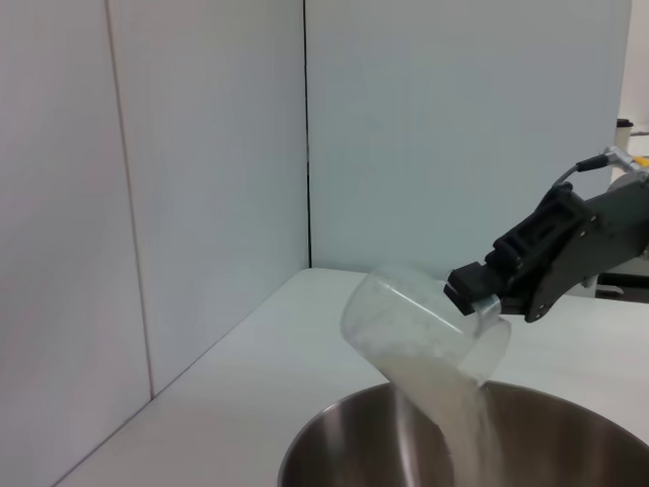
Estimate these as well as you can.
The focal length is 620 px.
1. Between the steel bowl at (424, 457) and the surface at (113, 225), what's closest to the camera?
The steel bowl at (424, 457).
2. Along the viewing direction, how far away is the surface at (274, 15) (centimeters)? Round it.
72 cm.
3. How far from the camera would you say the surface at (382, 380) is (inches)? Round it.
24 in.
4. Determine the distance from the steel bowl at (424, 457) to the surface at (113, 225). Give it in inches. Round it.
12 in.
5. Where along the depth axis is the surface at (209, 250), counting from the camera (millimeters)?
643 mm.
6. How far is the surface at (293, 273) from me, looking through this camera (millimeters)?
882 mm.
